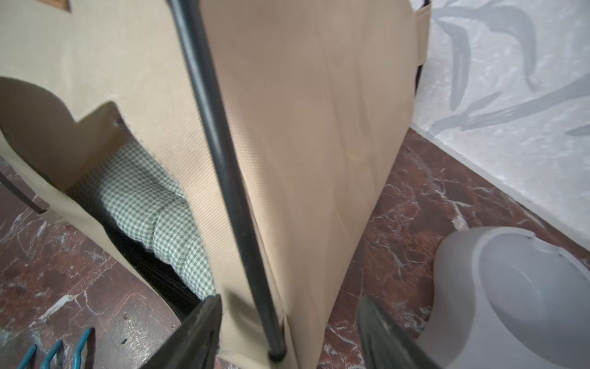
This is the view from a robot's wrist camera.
Work out how far pixel (x=49, y=42) is from the camera's viewpoint. Use a full sentence.
Answer: In camera coordinates, pixel (x=49, y=42) has a depth of 0.095 m.
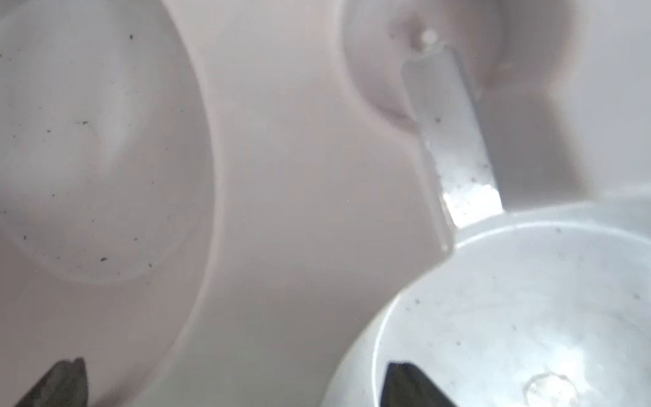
Work out how far pixel (x=569, y=91) is from the camera's viewpoint. Use a full sentence.
Answer: In camera coordinates, pixel (x=569, y=91) has a depth of 0.074 m.
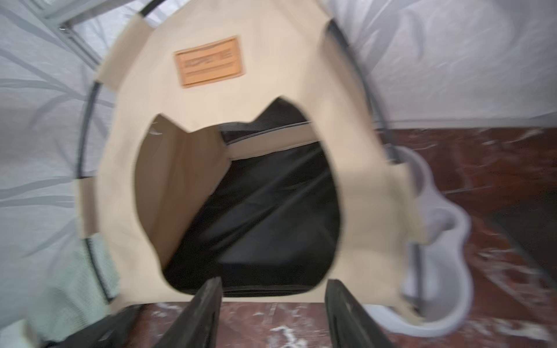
Work out how far pixel (x=503, y=184) is from the camera's viewpoint. Use a full sentence.
Answer: In camera coordinates, pixel (x=503, y=184) has a depth of 0.347 m.
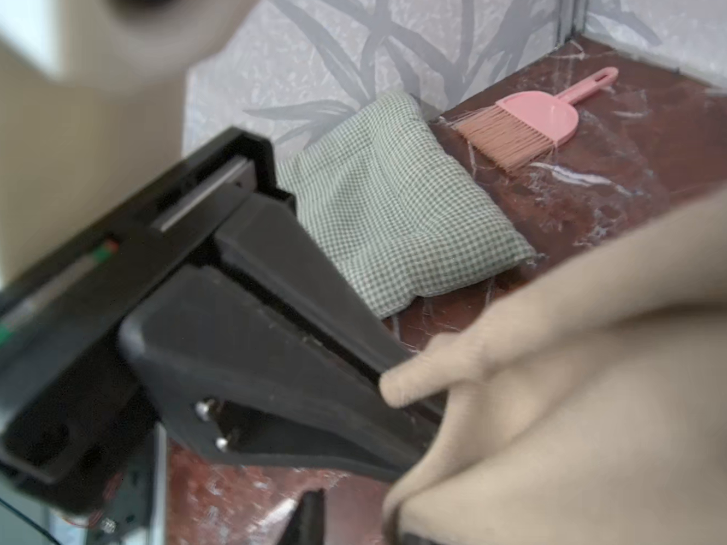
Work out how far pixel (x=384, y=456) is from the camera's viewpoint. Use a full sentence.
Answer: In camera coordinates, pixel (x=384, y=456) has a depth of 0.084 m.
